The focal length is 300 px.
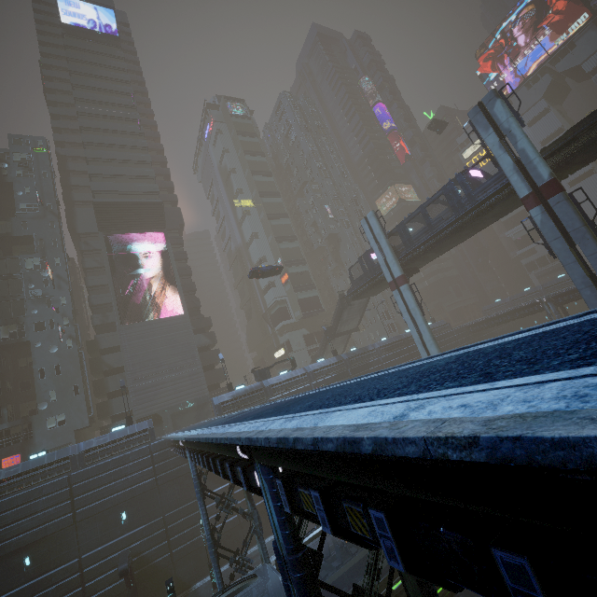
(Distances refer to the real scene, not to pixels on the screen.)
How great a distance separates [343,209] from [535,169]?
55.5 metres

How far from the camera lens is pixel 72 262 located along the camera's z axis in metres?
53.0

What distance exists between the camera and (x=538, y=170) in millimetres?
20062

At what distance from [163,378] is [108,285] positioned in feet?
49.0

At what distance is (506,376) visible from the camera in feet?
7.81

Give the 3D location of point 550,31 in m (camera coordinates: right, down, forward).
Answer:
(56.74, -60.10, 67.12)

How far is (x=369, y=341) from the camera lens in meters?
71.8

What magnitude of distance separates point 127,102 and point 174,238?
24.5 meters

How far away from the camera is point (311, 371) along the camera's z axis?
3769cm

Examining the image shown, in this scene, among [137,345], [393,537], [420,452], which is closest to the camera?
[420,452]

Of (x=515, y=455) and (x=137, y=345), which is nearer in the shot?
(x=515, y=455)

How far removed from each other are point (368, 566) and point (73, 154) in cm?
6545

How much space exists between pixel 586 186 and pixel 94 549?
3994 inches

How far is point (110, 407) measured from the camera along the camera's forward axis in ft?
127

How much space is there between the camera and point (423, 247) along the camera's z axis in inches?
1174

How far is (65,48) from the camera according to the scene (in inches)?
1972

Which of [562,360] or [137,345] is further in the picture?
[137,345]

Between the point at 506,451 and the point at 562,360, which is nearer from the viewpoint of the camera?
the point at 506,451

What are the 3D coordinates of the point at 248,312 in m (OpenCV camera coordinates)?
(-12.98, 3.76, 77.62)

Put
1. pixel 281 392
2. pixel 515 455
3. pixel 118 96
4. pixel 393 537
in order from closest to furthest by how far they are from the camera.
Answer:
1. pixel 515 455
2. pixel 393 537
3. pixel 281 392
4. pixel 118 96

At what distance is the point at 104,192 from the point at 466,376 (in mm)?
52886

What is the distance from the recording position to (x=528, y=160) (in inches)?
805

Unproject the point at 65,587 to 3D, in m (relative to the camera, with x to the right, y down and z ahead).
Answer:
(-17.13, 21.25, 21.97)
